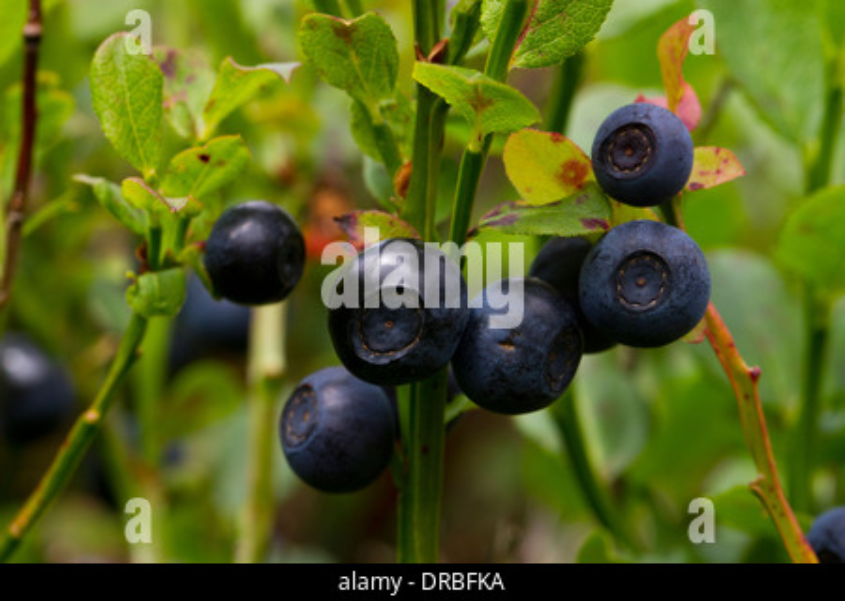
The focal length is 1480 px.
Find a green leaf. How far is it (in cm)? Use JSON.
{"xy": [128, 102], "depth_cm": 8.9}
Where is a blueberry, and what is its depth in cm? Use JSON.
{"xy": [397, 312], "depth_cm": 8.0}
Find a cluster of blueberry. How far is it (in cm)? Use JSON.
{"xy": [464, 337], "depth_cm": 8.4}
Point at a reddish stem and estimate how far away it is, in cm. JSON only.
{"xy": [757, 436], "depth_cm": 9.0}
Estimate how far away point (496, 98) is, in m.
0.080
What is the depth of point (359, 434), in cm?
9.0
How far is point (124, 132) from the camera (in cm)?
8.9
